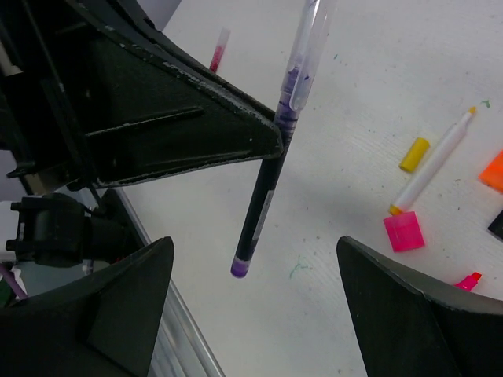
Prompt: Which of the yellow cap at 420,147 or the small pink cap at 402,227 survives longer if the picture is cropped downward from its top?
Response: The small pink cap.

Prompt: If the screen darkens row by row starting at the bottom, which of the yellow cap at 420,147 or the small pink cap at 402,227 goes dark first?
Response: The small pink cap.

